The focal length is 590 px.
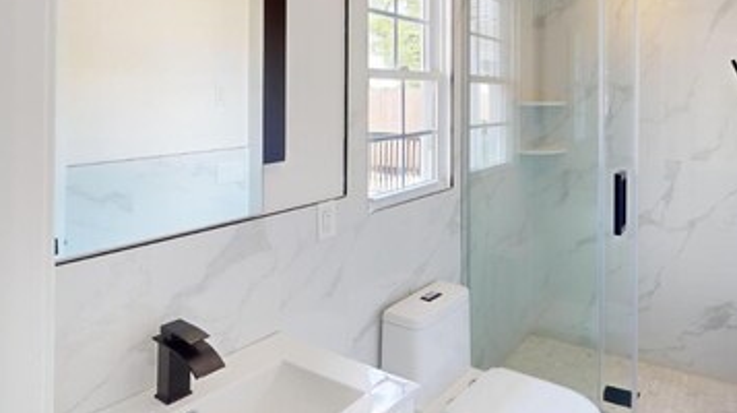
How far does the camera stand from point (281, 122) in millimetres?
1666

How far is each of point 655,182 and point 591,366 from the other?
1.04 metres

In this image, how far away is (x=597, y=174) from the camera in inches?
99.8

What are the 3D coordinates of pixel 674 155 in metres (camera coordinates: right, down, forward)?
(1.56, -0.26, 2.81)

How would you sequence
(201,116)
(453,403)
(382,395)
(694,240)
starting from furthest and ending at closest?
(694,240) → (453,403) → (201,116) → (382,395)

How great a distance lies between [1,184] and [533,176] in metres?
2.60

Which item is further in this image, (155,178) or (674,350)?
(674,350)

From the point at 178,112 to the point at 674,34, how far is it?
8.07 ft

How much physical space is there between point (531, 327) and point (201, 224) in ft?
6.17

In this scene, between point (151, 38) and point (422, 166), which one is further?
point (422, 166)

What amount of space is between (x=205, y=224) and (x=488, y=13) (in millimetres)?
1695

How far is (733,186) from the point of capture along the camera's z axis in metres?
2.66

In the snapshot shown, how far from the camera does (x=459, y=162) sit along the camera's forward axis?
97.1 inches

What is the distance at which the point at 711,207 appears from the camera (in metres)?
2.74

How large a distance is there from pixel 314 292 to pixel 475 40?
4.62 ft

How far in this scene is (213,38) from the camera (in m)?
1.52

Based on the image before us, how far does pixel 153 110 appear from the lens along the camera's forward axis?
1391mm

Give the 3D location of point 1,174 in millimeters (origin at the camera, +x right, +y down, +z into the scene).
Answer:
(-186, -16, 328)

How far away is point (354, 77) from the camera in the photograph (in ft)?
6.20

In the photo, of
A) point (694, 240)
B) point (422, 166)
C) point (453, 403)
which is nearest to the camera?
point (453, 403)

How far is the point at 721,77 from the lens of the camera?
2.68 meters

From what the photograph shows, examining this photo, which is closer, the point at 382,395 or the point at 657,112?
the point at 382,395

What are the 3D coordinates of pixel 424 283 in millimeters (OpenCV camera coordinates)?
(223, 300, 2239)
